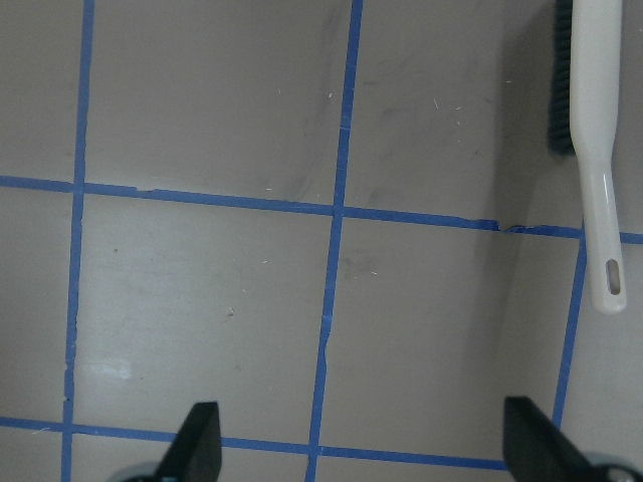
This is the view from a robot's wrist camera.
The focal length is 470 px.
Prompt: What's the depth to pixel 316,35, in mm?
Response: 424mm

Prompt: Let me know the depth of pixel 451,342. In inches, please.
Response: 17.9in

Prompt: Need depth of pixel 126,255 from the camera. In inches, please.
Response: 17.5in

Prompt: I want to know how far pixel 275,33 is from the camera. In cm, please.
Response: 42.4cm

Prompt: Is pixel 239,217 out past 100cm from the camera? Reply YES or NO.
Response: NO

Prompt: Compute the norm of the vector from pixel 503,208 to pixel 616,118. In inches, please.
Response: 4.5in

